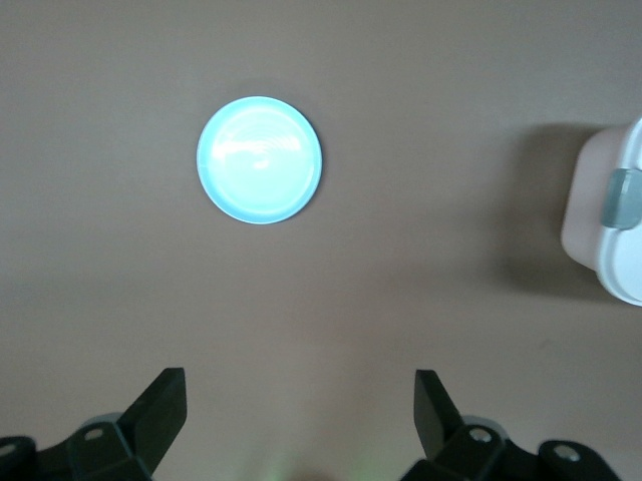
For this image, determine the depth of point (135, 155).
Approximately 0.602 metres.
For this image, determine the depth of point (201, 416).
Approximately 0.682 metres.
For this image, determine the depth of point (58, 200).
Approximately 0.623 metres.
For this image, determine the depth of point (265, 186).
Approximately 0.596 metres.
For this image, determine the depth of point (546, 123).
Approximately 0.559 metres.
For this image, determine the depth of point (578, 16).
Approximately 0.530 metres.
